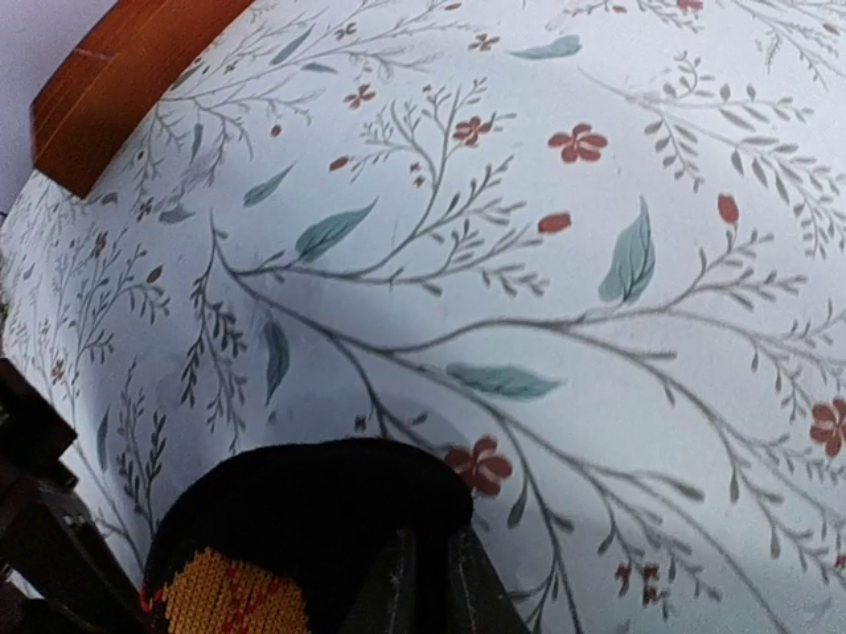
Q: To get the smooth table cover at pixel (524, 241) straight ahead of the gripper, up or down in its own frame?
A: up
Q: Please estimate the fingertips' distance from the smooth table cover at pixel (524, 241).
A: approximately 8.1 centimeters
